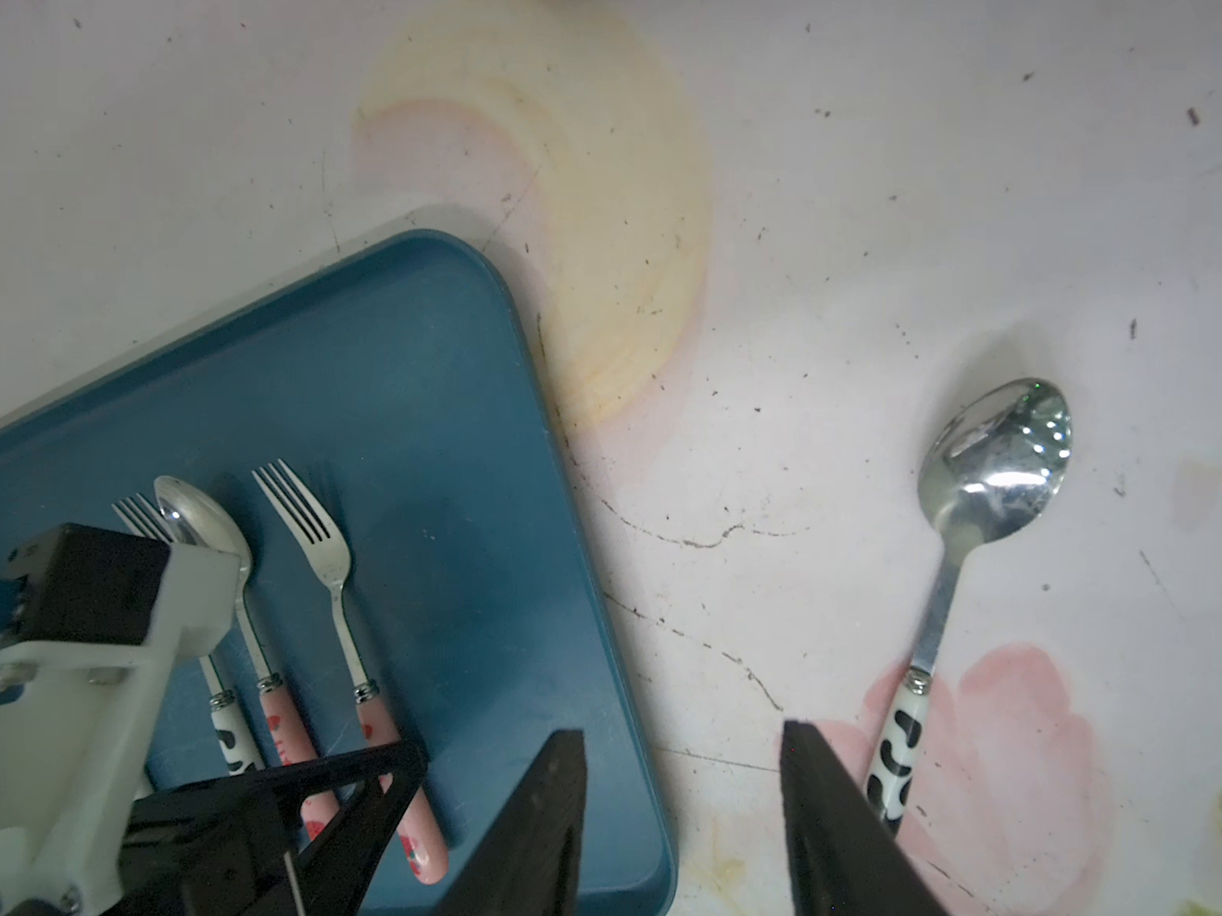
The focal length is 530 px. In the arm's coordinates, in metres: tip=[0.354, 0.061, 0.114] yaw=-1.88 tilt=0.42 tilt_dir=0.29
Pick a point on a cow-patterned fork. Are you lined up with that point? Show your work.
Cow-patterned fork: at (227, 732)
Spot straight below the gripper: (746, 575)
Gap right in the picture ≈ -0.243 m
Gap up in the picture ≈ -0.091 m
Picture right, in the arm's axes = (cos(yaw), sin(yaw)) = (cos(-1.88), sin(-1.88)) = (-0.304, -0.953)
Picture up, in the arm's axes = (-sin(yaw), cos(yaw)) = (0.953, -0.304)
Move = gap right × picture right + gap up × picture up = -0.243 × (-0.304, -0.953) + (-0.091) × (0.953, -0.304) = (-0.013, 0.259) m
Goal = tip + move = (0.354, 0.061) + (-0.013, 0.259) = (0.341, 0.320) m
Length of the move = √((-0.013)² + 0.259²) = 0.259 m
Lined up (within 0.02 m)? 0.259 ≥ 0.02, so no
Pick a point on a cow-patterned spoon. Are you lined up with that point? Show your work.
Cow-patterned spoon: at (991, 459)
Spot straight below the gripper: (746, 575)
Gap right in the picture ≈ 0.071 m
Gap up in the picture ≈ 0.044 m
Picture right, in the arm's axes = (cos(yaw), sin(yaw)) = (cos(-1.88), sin(-1.88)) = (-0.304, -0.953)
Picture up, in the arm's axes = (-sin(yaw), cos(yaw)) = (0.953, -0.304)
Move = gap right × picture right + gap up × picture up = 0.071 × (-0.304, -0.953) + 0.044 × (0.953, -0.304) = (0.020, -0.081) m
Goal = tip + move = (0.354, 0.061) + (0.020, -0.081) = (0.374, -0.020) m
Length of the move = √(0.020² + (-0.081)²) = 0.083 m
Lined up (within 0.02 m)? 0.083 ≥ 0.02, so no
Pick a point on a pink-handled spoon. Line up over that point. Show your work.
Pink-handled spoon: at (197, 511)
Spot straight below the gripper: (746, 575)
Gap right in the picture ≈ -0.235 m
Gap up in the picture ≈ 0.011 m
Picture right, in the arm's axes = (cos(yaw), sin(yaw)) = (cos(-1.88), sin(-1.88)) = (-0.304, -0.953)
Picture up, in the arm's axes = (-sin(yaw), cos(yaw)) = (0.953, -0.304)
Move = gap right × picture right + gap up × picture up = -0.235 × (-0.304, -0.953) + 0.011 × (0.953, -0.304) = (0.082, 0.221) m
Goal = tip + move = (0.354, 0.061) + (0.082, 0.221) = (0.436, 0.282) m
Length of the move = √(0.082² + 0.221²) = 0.236 m
Lined up before moving (within 0.02 m)? 0.236 ≥ 0.02, so no
